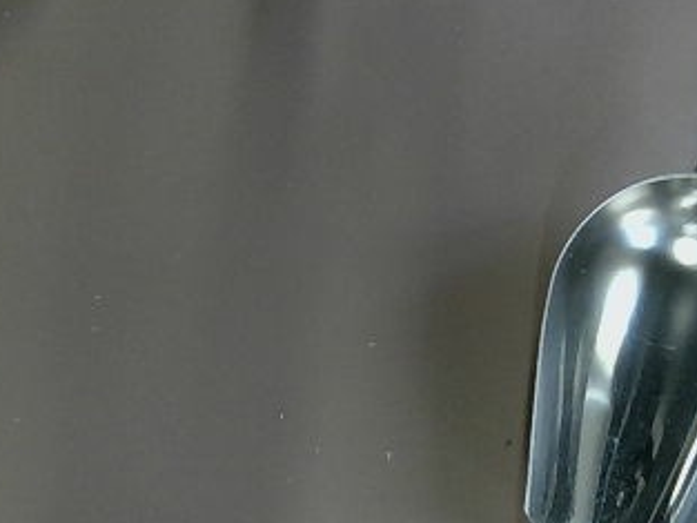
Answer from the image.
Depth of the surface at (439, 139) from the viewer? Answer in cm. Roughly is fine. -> Roughly 40 centimeters.
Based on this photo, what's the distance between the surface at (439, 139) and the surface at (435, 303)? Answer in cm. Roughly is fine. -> Roughly 6 centimeters.
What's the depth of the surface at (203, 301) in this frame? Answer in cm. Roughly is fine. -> Roughly 40 centimeters.
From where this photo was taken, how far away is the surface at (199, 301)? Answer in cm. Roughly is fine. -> Roughly 40 centimeters.
